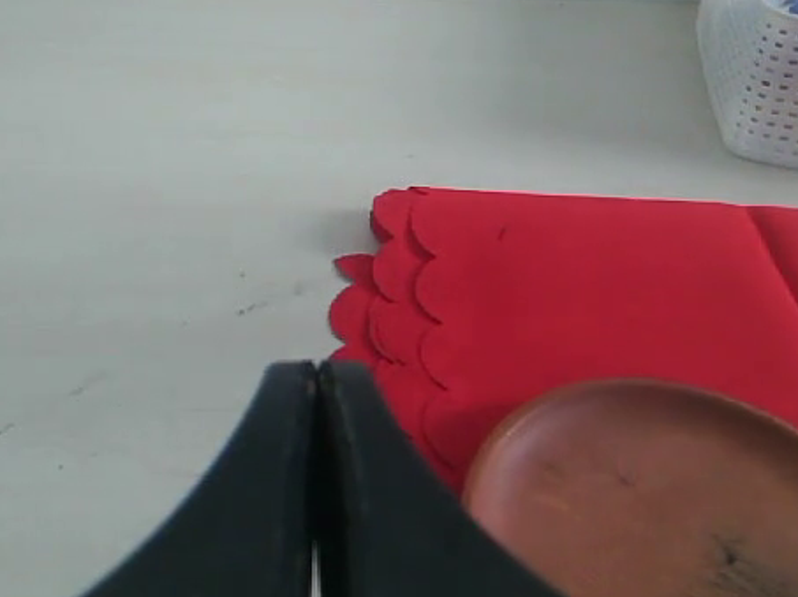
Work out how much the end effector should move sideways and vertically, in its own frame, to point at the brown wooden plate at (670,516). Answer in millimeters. right: 114 mm / down: 127 mm
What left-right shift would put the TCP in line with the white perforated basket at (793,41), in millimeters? right: 236 mm
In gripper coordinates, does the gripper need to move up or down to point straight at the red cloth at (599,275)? down
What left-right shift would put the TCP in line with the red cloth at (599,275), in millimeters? right: 125 mm
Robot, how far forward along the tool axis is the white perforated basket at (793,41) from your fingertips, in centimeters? about 33.2 cm
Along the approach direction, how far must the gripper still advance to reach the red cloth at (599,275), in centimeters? about 24.8 cm
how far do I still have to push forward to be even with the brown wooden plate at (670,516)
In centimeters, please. about 12.9 cm
